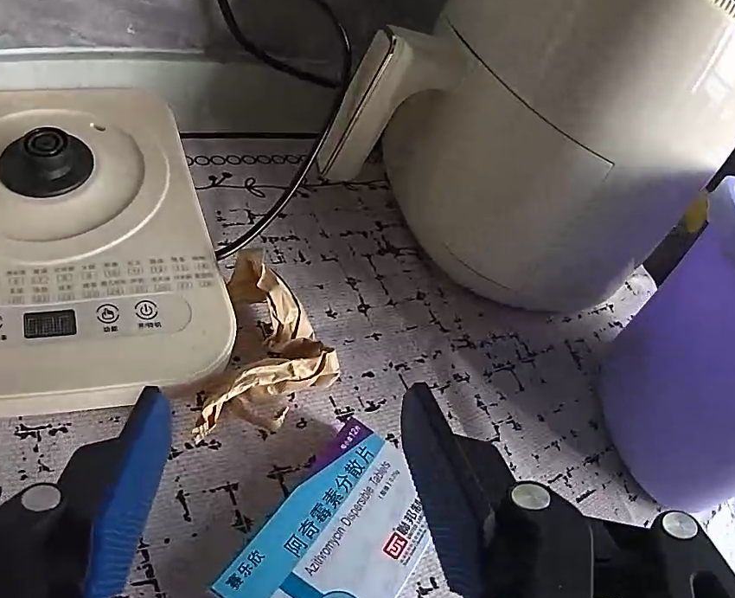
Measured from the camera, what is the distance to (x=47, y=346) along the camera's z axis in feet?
0.635

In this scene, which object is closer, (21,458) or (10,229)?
(21,458)

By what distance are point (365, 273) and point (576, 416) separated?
173 mm

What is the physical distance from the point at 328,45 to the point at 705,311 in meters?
0.327

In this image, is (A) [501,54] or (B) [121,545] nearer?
(B) [121,545]

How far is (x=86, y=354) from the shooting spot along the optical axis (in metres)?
0.199

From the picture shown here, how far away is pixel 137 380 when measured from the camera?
0.203m

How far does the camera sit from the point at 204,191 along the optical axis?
32.7 cm

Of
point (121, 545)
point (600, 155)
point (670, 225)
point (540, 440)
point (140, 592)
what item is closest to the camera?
point (121, 545)

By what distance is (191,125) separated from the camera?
0.360m

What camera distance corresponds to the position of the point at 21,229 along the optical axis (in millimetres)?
220

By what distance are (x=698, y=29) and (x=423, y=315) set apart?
0.771ft

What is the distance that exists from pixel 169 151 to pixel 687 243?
67.6 cm

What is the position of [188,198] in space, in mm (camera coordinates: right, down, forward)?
(-98, -55, 277)

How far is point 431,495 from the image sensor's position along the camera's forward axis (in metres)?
0.101

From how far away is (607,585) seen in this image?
0.071 m

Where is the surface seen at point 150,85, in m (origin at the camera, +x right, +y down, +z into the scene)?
(-0.148, -0.149, 0.327)
